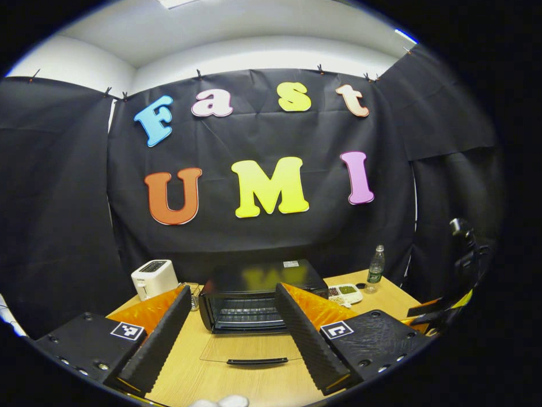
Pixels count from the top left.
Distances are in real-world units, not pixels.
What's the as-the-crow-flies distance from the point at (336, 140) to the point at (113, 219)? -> About 50.0 inches, straight-line.
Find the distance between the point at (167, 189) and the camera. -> Depth: 30.6 inches.
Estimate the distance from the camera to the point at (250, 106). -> Close to 32.7 inches.
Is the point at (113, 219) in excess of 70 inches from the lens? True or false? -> False.
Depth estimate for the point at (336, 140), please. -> Its depth is about 33.0 inches.
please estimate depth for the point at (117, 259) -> Roughly 27.1 inches.
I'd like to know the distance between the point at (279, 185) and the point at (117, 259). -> They're about 38.1 inches apart.
